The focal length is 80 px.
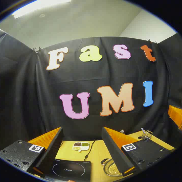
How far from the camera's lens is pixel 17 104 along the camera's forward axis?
0.444 metres

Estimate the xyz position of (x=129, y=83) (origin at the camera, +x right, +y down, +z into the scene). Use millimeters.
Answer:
(372, -84, 707)

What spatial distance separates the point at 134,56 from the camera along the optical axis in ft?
2.439

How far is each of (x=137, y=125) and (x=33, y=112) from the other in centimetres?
107.3

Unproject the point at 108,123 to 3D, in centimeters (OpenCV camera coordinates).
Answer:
(17.6, 34.3, 69.8)

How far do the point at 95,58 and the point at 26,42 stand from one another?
1779 millimetres

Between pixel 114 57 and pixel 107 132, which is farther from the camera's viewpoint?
pixel 114 57

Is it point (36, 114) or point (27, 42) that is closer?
point (36, 114)

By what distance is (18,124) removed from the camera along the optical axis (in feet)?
1.290

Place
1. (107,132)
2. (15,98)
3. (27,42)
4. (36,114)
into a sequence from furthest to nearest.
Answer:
(27,42), (36,114), (15,98), (107,132)

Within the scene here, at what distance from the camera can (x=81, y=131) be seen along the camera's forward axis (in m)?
0.697

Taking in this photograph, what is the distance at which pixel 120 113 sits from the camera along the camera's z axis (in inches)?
27.46

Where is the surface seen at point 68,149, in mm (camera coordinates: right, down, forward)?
(-188, 605, 533)

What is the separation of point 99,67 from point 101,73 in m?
0.066

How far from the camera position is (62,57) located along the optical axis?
0.787m

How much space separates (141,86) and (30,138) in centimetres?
120.0

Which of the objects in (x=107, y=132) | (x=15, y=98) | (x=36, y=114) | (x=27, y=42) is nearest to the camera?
(x=107, y=132)

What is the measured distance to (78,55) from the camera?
77.3 centimetres

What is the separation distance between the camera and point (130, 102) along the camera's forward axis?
2.274ft

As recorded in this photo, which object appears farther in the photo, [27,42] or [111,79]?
[27,42]

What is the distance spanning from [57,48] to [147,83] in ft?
3.674

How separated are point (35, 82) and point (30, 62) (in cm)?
28.9

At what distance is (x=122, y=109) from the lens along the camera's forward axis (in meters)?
0.689
